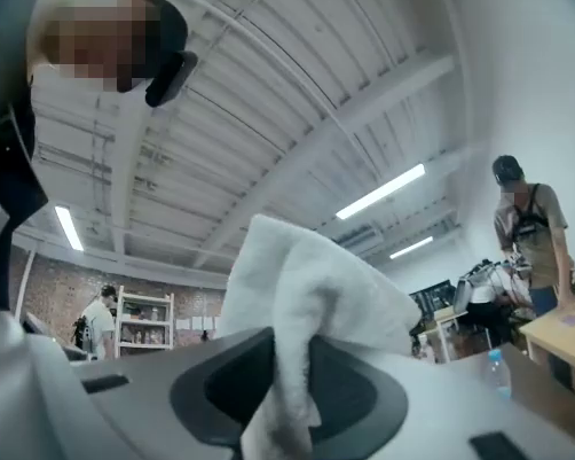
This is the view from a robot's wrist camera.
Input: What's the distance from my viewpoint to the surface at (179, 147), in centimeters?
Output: approximately 174.8 centimeters
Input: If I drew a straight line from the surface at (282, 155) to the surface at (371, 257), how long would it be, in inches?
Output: approximately 183.5 inches
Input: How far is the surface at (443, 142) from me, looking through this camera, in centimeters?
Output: approximately 206.7 centimeters
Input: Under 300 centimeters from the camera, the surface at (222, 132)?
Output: yep
